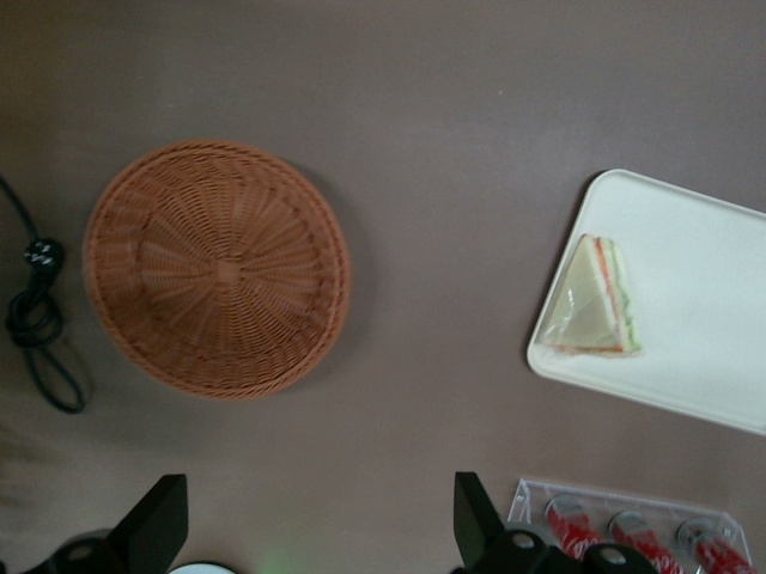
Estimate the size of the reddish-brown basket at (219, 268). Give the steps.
Actual span ≈ 29.1 cm
Edges: (110, 184), (326, 352)
Apparent span = √((326 - 110)² + (352 - 184)²) = 274 px
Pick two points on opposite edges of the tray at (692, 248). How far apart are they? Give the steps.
Actual span ≈ 26.9 cm
Edges: (643, 402), (699, 194)
Apparent span = √((699 - 643)² + (402 - 194)²) = 215 px
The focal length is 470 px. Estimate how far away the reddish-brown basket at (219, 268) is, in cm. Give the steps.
Depth = focal length × actual span / apparent span = 470 × 29.1 / 274 = 49.9 cm
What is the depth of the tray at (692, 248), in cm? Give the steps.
Depth = focal length × actual span / apparent span = 470 × 26.9 / 215 = 58.8 cm
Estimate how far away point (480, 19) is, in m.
0.502
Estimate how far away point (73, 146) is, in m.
0.530
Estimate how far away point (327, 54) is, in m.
0.508
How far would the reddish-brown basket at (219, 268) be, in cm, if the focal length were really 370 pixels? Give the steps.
Depth = focal length × actual span / apparent span = 370 × 29.1 / 274 = 39.3 cm
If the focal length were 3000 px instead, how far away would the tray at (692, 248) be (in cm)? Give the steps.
Depth = focal length × actual span / apparent span = 3000 × 26.9 / 215 = 375.3 cm
